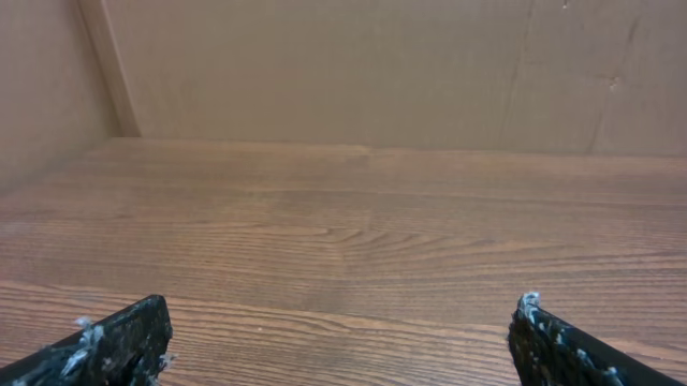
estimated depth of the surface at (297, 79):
58.7cm
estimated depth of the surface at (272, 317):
30.0cm
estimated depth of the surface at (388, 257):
36.4cm
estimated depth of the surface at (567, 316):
29.4cm
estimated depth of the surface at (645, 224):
40.4cm
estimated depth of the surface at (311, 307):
30.9cm
